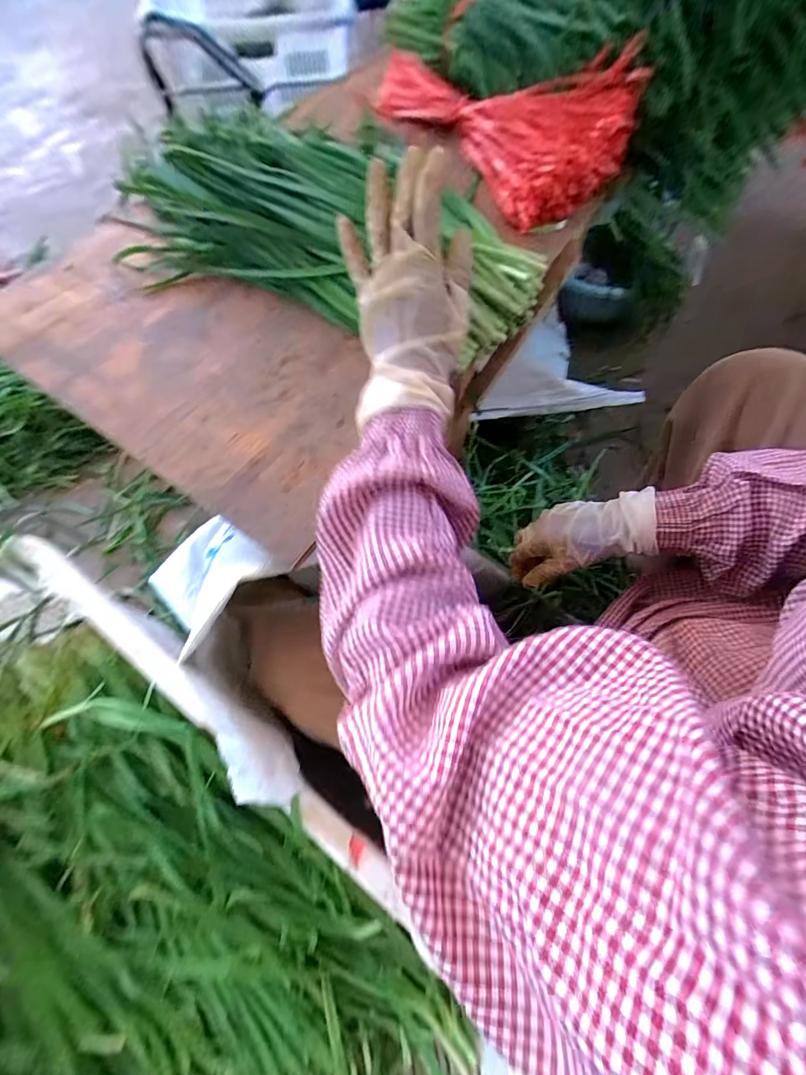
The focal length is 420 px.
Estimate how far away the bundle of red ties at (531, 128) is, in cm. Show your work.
Edge pixels: (375, 109), (637, 109)
True size ≈ 30.8 cm
Size in the image = 637 − 375 = 262 px
Depth = focal length × true size ÷ size in the image = 420 × 30.8 ÷ 262 = 49.4 cm
